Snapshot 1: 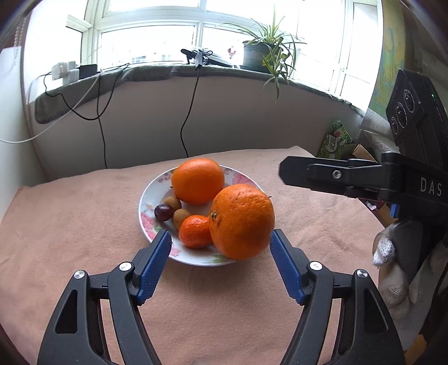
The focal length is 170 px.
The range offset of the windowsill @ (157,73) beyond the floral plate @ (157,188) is 9.1 centimetres.
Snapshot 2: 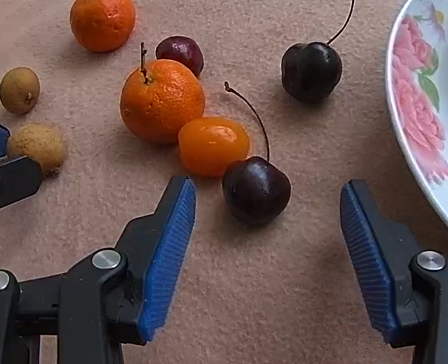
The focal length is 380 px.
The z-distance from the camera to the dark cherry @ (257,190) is 13.2 centimetres.
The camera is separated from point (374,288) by 8.2 centimetres.
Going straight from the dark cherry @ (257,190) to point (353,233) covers 3.9 centimetres.
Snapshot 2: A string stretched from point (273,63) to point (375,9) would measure 6.6 centimetres.
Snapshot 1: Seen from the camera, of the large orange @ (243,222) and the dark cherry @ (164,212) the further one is the dark cherry.
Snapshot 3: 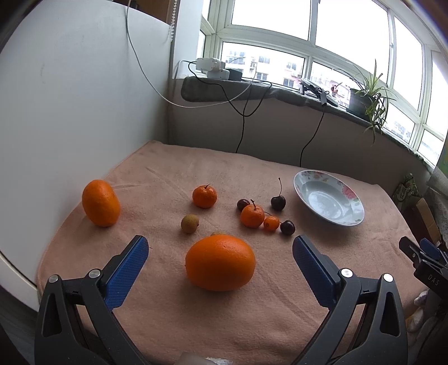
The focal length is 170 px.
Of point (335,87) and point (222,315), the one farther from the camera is point (335,87).
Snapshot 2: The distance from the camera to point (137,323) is 7.0 centimetres.
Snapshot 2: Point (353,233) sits 10.6 centimetres from the camera.
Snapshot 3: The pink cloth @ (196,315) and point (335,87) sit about 147.4 centimetres from each other.
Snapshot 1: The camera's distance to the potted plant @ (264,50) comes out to 39.0 centimetres.
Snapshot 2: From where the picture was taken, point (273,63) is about 17.8 centimetres away.
